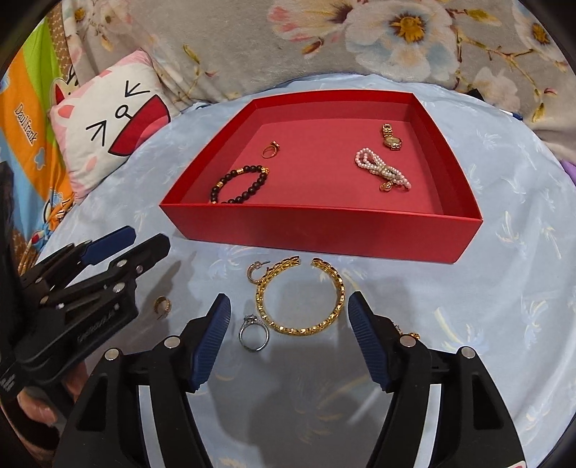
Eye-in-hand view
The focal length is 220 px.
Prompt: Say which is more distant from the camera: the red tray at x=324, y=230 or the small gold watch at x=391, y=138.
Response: small gold watch

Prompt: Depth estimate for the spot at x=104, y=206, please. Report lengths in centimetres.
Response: 31.0

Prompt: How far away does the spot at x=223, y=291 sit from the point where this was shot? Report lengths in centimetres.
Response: 16.2

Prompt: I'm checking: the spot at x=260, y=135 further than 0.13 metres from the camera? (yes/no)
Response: yes

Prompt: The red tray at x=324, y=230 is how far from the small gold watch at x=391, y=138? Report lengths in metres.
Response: 0.179

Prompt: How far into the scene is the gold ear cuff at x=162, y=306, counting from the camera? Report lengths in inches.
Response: 6.4

